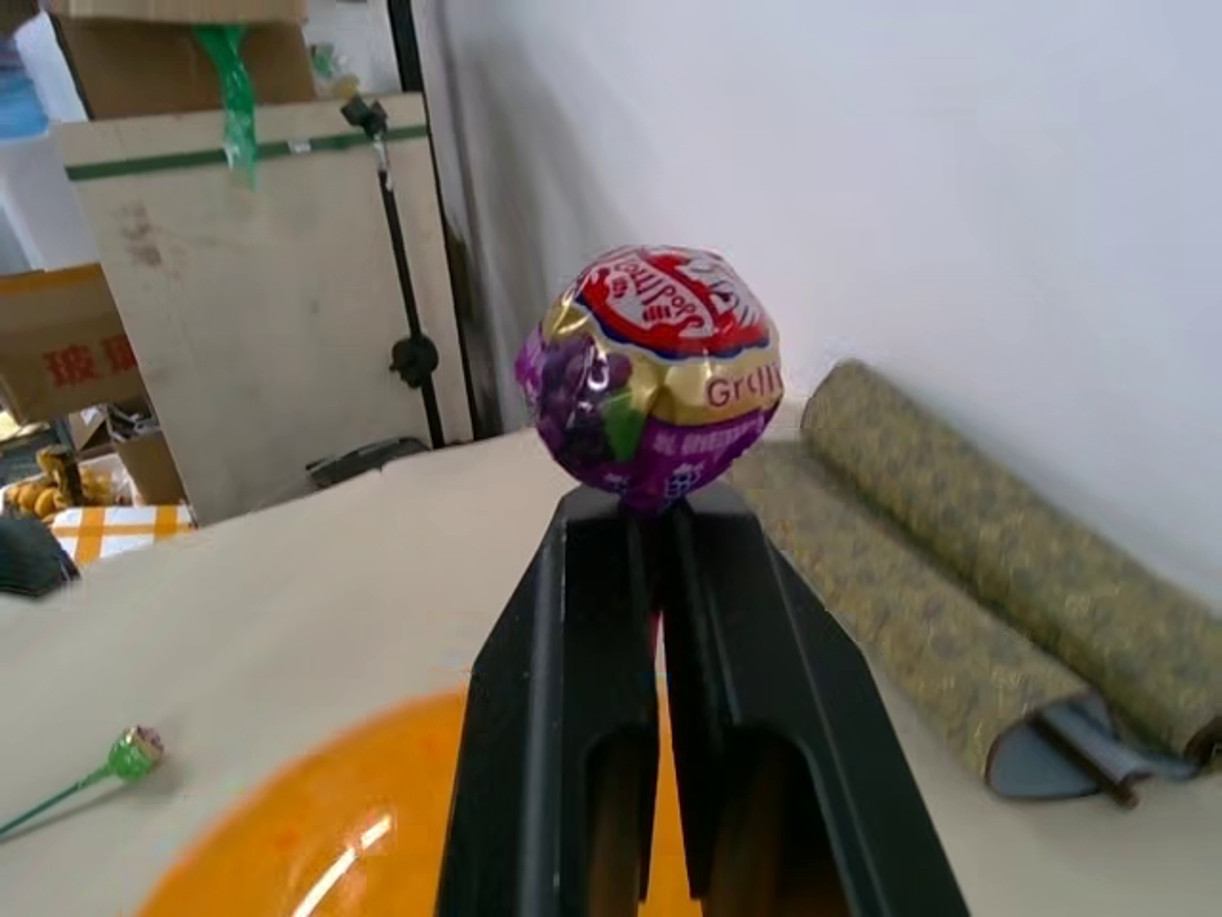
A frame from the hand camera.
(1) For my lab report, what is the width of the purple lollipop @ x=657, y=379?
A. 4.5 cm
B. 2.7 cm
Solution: B
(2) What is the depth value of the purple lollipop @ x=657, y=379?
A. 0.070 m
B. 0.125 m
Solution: A
